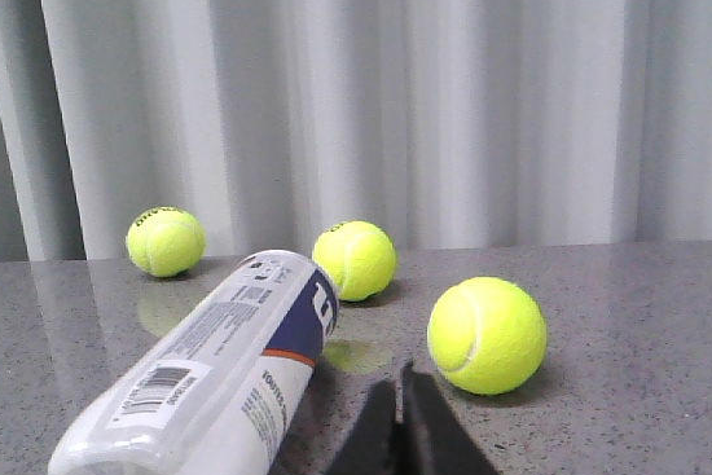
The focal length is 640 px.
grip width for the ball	6.6 cm
